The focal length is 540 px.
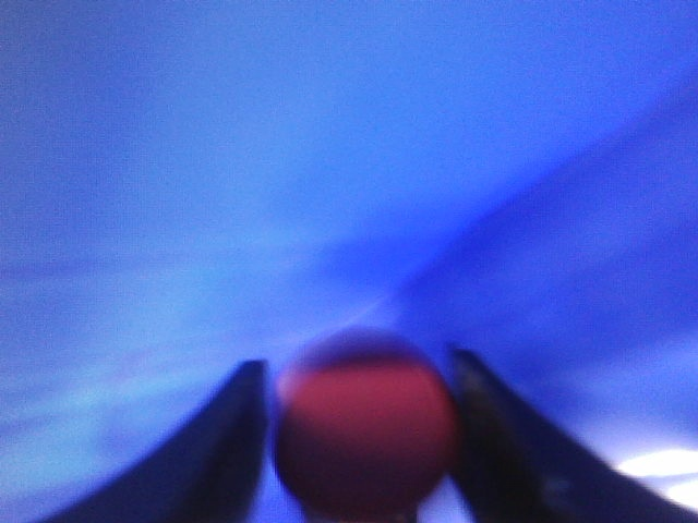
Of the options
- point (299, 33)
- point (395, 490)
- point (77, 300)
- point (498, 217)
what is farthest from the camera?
point (498, 217)

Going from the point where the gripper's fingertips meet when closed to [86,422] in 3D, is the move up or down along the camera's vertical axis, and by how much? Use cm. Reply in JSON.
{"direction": "down", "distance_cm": 2.9}

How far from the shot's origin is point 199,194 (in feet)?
0.29

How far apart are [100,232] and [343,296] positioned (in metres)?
0.08

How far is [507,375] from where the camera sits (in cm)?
13.9

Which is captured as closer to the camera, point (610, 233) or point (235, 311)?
point (610, 233)

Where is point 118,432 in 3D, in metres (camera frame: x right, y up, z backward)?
(-0.087, -0.071, -0.209)

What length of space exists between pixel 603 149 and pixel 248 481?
3.73 inches

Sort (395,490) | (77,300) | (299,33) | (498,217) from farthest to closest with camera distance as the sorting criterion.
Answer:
(498,217)
(77,300)
(395,490)
(299,33)

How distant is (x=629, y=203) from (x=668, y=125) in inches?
0.65

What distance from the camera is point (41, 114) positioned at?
6.4 cm

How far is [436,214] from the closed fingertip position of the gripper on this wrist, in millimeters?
45

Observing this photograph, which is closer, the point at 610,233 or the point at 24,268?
the point at 24,268

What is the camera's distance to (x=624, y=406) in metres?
0.12

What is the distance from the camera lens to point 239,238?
0.11m

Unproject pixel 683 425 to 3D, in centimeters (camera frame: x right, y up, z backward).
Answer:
(6.6, -3.5, -10.6)

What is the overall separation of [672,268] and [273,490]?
8.6cm

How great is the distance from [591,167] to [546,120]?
0.081 ft

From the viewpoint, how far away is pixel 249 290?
5.28 inches

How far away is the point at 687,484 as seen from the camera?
0.348 ft

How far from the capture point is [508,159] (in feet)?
0.36

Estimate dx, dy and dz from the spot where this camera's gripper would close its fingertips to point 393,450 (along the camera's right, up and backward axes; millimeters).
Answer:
(5, -2, 26)

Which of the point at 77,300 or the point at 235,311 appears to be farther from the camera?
the point at 235,311

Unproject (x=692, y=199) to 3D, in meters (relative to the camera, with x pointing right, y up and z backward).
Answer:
(0.066, 0.009, -0.103)

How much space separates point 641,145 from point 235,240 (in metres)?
0.08

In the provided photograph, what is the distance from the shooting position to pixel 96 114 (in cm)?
6.7

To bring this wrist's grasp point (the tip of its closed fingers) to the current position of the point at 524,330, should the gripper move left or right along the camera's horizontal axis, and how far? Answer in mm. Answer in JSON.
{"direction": "right", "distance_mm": 42}
